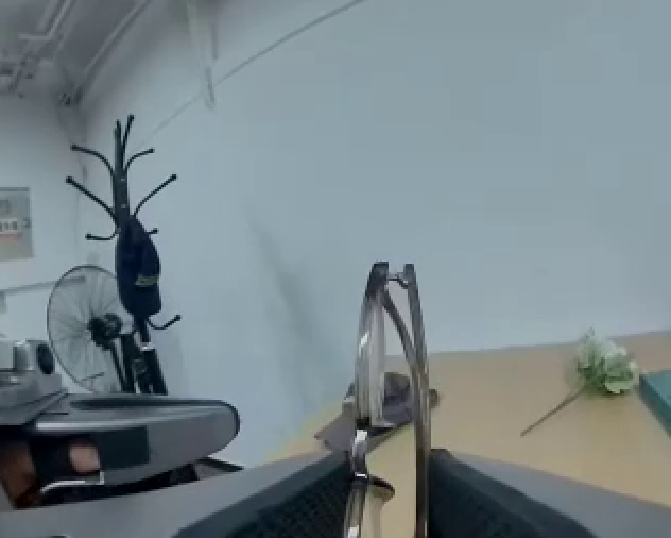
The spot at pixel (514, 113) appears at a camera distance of 38 in.
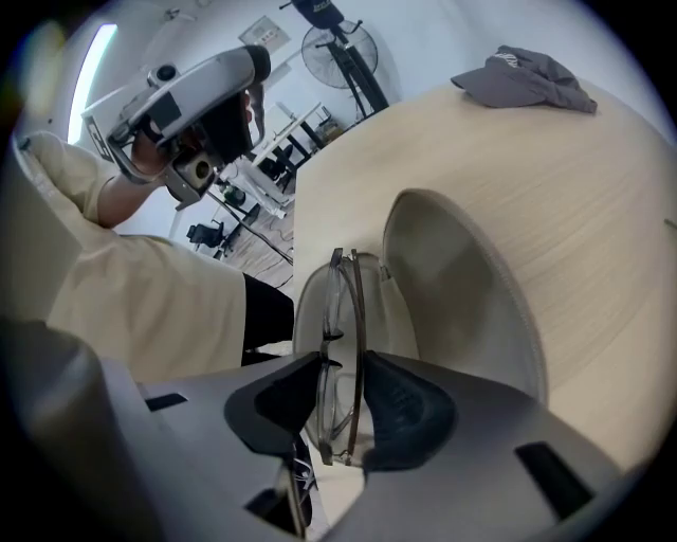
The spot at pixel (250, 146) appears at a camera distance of 4 in.
